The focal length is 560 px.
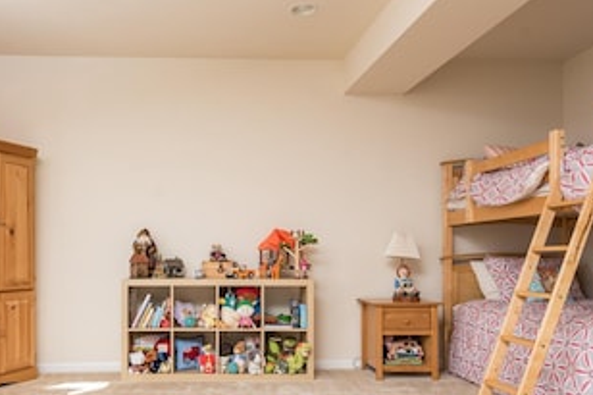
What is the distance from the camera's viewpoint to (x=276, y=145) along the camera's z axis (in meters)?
4.65

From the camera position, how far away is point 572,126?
201 inches

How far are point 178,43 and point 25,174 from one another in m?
1.50

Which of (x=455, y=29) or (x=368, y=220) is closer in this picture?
(x=455, y=29)

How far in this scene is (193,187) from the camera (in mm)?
4478

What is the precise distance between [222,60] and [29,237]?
6.80 ft

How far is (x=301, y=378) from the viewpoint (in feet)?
13.3

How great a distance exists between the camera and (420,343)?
443 centimetres

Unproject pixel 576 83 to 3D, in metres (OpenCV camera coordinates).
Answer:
(2.20, -0.88, 5.08)

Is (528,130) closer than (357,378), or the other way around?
(357,378)

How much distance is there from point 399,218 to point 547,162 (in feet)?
4.68

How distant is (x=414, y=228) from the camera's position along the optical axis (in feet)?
15.7

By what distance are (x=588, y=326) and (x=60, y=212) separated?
11.7ft

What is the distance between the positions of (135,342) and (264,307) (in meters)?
1.03

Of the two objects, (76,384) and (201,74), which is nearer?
(76,384)

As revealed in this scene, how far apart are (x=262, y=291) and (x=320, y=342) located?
75cm

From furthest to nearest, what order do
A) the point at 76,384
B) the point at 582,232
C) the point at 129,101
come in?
the point at 129,101, the point at 76,384, the point at 582,232

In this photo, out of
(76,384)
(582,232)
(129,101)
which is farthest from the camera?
(129,101)

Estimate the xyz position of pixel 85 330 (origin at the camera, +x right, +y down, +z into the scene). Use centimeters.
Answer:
(-167, 106, 417)

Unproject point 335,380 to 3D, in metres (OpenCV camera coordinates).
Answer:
(0.27, 1.34, 4.07)

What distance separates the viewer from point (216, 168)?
14.9 feet

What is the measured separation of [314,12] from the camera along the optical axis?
3.84 metres

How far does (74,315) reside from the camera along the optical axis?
13.7ft
